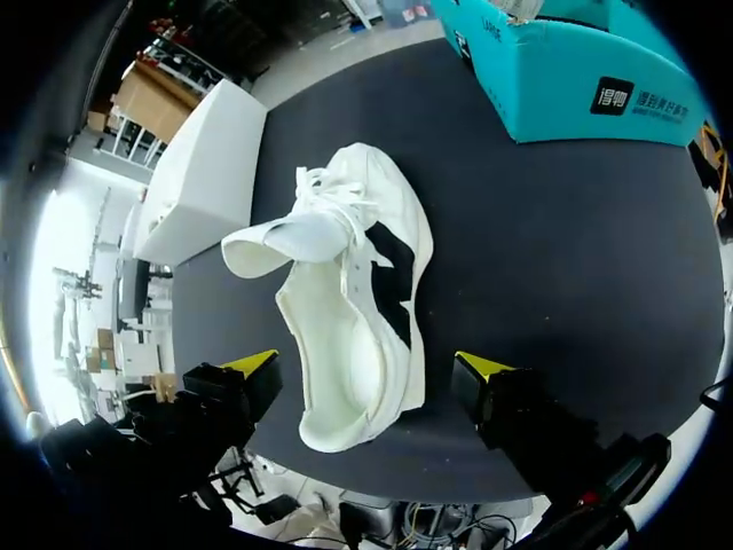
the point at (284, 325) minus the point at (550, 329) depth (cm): 13.2
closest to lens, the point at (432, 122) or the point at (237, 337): point at (432, 122)
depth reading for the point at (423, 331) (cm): 22.8
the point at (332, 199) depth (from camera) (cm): 18.1
